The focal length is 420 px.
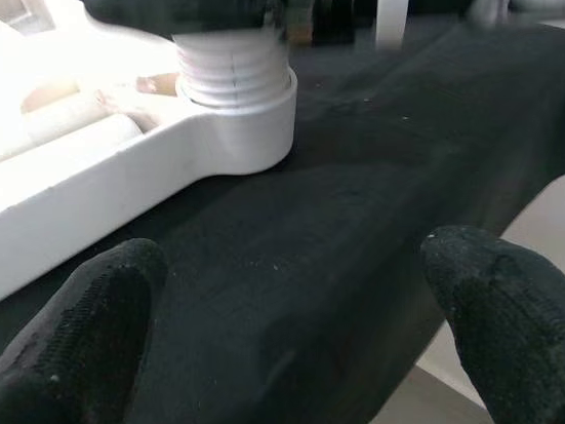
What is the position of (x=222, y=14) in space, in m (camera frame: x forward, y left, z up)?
(0.126, 0.019, 0.060)

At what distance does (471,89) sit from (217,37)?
171 millimetres

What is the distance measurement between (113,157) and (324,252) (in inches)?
3.49

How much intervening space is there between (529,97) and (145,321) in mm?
248

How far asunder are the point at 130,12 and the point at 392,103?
0.157 metres

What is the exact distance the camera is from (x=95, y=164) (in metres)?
0.148

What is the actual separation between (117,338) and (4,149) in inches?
5.14

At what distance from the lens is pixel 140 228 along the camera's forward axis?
174 millimetres

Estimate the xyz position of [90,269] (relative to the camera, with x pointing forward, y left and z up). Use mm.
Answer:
(77, 36, -11)

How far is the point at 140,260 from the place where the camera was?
8.7 centimetres

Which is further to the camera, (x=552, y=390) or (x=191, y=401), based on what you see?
(x=191, y=401)

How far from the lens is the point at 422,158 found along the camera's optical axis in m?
0.203

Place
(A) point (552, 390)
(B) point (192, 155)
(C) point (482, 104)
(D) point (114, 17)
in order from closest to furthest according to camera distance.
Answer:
(A) point (552, 390)
(D) point (114, 17)
(B) point (192, 155)
(C) point (482, 104)

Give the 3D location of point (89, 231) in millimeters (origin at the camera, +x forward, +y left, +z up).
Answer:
(152, 71, -7)

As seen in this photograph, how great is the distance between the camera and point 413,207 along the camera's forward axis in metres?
0.184

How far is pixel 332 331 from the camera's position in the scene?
147 millimetres

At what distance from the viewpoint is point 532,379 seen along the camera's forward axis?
0.215 ft

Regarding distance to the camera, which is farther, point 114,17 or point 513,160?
point 513,160

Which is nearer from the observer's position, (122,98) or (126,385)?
(126,385)

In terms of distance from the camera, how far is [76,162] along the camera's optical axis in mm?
158

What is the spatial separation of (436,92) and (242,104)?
134 millimetres

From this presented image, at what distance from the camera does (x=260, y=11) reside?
0.129 m

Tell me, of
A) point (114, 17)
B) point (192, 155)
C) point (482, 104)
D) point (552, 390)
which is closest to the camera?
point (552, 390)
